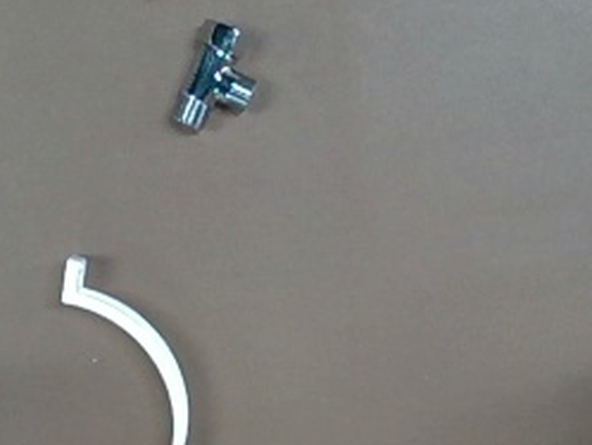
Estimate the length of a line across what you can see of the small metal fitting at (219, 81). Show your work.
Real size ≈ 3.6 cm
Opposite edges: (194, 72), (253, 95)
Size in the image = √((253 - 194)² + (95 - 72)²) = 63 px
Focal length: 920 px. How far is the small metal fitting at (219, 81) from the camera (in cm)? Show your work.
Distance from the camera = focal length · real size / size in the image = 920 · 3.6 / 63 = 52.6 cm
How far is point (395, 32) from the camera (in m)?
0.519
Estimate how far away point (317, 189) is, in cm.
53.7
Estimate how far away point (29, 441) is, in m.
0.565
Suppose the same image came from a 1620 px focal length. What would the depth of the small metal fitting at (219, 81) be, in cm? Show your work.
Distance from the camera = focal length · real size / size in the image = 1620 · 3.6 / 63 = 92.6 cm
